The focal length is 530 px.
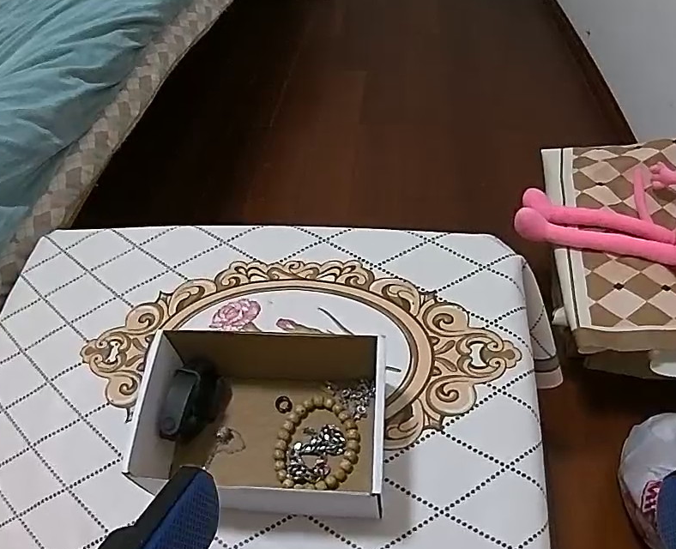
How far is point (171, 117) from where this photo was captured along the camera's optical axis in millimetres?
1562

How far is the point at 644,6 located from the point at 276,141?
1062 millimetres

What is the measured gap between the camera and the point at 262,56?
177.3cm

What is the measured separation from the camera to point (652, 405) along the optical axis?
828mm

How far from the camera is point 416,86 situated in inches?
61.81

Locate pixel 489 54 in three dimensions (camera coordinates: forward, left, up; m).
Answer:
(1.709, -0.504, 0.791)

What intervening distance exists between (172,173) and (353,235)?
979mm

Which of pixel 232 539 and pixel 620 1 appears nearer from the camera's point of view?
pixel 232 539

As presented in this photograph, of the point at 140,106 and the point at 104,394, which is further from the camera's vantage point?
the point at 140,106

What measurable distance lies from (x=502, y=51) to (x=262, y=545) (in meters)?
1.81

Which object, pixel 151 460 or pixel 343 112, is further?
pixel 343 112

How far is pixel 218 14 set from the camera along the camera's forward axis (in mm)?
1152

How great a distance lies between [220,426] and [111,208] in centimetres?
107.3

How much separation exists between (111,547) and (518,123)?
5.031 ft

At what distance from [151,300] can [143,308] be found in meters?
0.01

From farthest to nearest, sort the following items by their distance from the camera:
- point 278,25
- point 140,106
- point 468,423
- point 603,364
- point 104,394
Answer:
point 278,25 > point 140,106 > point 603,364 > point 104,394 > point 468,423

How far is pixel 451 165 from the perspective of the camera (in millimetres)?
1312

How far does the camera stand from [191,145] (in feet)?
4.75

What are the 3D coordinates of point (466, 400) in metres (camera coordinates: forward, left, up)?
(0.418, -0.104, -0.103)

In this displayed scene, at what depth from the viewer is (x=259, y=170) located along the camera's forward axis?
1350 millimetres

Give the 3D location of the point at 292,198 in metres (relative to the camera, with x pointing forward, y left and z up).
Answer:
(1.270, 0.113, 0.183)

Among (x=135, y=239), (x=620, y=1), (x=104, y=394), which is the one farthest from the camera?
(x=620, y=1)

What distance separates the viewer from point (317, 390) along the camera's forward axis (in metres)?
0.43
